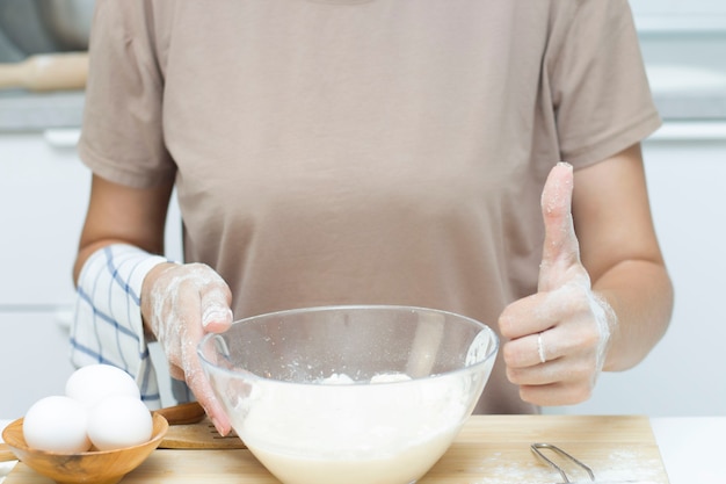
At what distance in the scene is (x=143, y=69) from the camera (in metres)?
1.09

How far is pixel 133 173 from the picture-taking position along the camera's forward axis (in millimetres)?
1111

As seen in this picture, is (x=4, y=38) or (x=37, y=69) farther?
(x=4, y=38)

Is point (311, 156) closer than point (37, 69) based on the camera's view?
Yes

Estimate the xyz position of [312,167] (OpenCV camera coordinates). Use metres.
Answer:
(-0.05, -0.07, 1.01)

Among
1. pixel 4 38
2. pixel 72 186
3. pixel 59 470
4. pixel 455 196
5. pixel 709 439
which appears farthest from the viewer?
pixel 4 38

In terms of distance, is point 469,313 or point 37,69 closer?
point 469,313

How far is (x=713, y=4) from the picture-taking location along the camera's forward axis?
1.99 m

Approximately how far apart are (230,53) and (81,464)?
1.62ft

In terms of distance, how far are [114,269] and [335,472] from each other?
1.37 ft

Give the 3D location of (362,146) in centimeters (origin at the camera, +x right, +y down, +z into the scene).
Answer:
(0, -9, 101)

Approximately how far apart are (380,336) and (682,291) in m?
0.89

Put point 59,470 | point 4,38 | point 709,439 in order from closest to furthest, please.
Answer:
point 59,470 < point 709,439 < point 4,38

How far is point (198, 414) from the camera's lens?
870mm

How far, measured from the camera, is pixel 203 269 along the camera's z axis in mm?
886

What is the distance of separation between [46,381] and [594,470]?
3.80 feet

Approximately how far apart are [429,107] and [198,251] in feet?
0.96

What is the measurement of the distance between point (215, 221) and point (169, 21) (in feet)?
0.70

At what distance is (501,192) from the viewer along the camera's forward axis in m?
1.02

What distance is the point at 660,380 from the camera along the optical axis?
63.2 inches

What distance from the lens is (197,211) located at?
1058mm

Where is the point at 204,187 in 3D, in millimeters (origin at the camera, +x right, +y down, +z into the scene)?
(-160, -55, 1031)

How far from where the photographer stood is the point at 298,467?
69 cm
